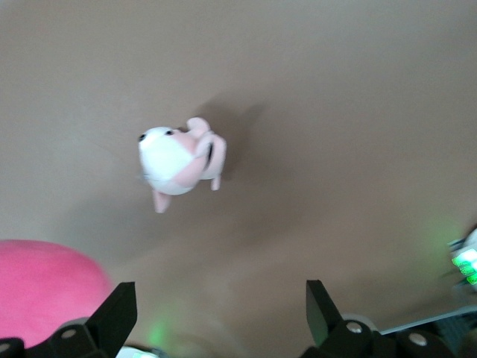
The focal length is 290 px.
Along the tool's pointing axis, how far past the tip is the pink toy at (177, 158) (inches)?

Something like 11.4 inches.

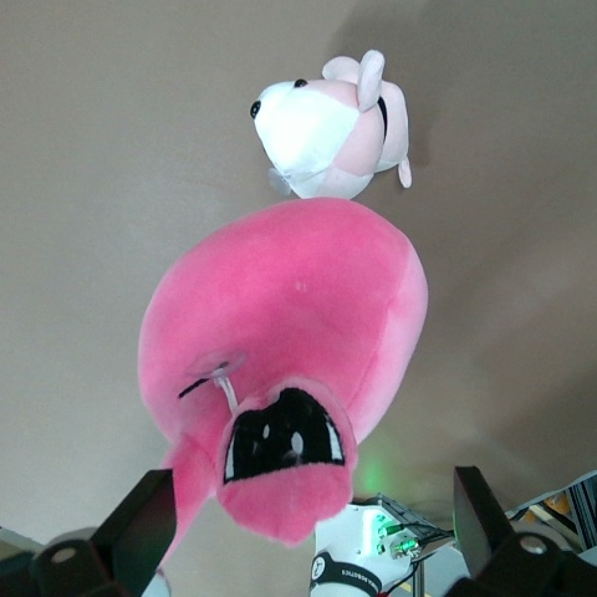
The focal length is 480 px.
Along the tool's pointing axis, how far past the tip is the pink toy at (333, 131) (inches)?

Something like 9.4 inches.

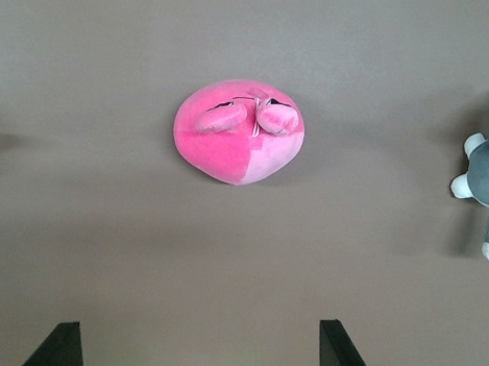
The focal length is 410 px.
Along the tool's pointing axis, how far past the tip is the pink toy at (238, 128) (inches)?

Something like 14.3 inches.

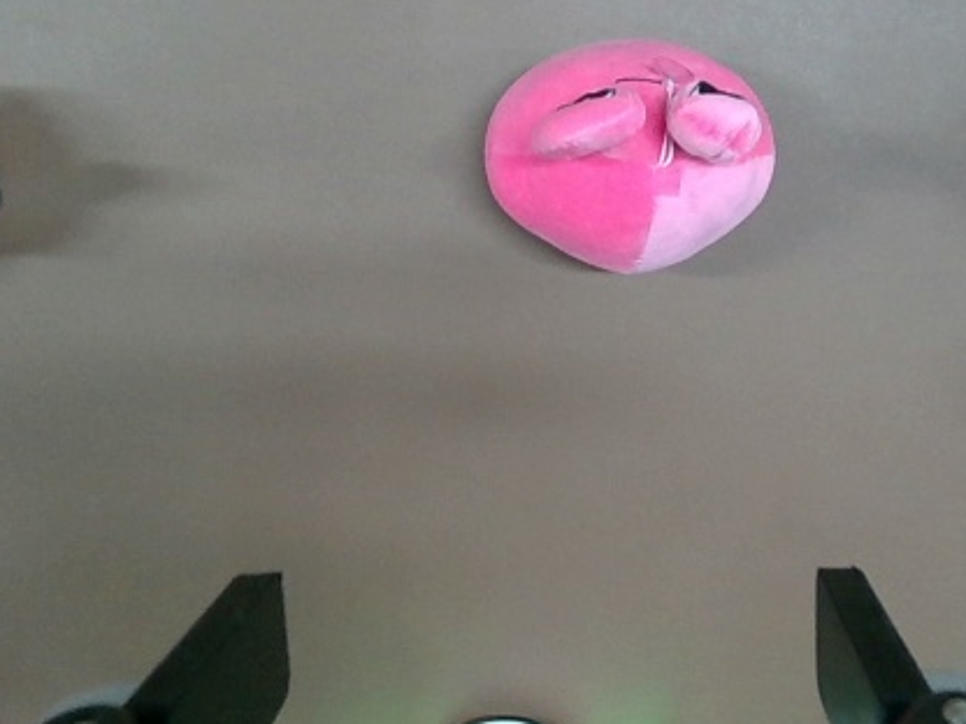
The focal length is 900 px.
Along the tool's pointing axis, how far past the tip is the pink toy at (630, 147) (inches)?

Something like 14.4 inches.

